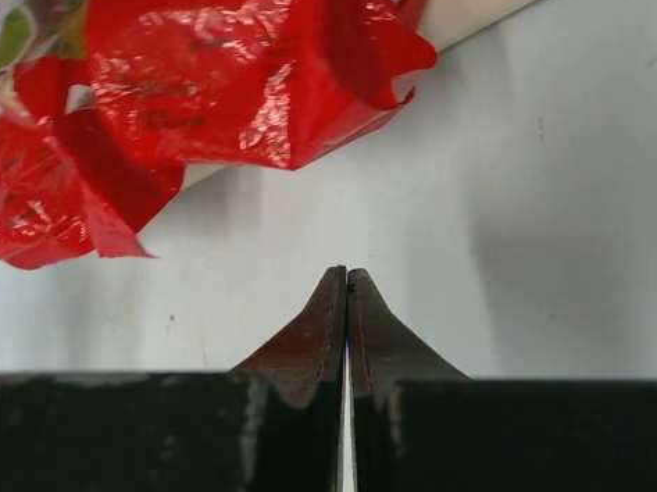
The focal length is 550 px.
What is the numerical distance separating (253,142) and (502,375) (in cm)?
12.4

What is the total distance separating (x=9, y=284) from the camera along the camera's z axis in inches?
18.35

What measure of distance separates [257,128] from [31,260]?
181mm

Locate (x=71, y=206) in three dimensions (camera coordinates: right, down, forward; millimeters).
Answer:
(-120, -19, 258)

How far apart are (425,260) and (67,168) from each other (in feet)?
0.53

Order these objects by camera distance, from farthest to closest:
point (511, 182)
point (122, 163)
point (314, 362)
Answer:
point (122, 163) → point (511, 182) → point (314, 362)

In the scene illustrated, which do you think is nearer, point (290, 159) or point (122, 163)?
point (290, 159)

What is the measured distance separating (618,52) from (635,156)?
37 millimetres

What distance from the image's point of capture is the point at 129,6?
0.615 ft

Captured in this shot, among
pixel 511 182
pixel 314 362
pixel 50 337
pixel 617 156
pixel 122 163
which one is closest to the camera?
pixel 314 362

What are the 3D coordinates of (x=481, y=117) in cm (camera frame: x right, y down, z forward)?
(6.0, -5.0, 20.7)

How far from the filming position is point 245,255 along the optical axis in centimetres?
28.8

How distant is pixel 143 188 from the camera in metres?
0.23

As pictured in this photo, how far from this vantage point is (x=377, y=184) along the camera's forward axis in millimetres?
237

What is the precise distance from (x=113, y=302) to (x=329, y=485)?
1.090ft

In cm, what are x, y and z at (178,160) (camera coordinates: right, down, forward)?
(-5.8, -3.4, 21.3)

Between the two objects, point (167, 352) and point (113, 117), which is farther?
point (167, 352)

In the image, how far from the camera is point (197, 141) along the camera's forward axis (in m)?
0.20

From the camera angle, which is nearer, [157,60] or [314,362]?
[314,362]

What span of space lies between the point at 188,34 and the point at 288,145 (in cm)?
5.2

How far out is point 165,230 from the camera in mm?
331

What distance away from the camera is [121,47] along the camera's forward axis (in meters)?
0.19

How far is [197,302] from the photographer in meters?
0.31
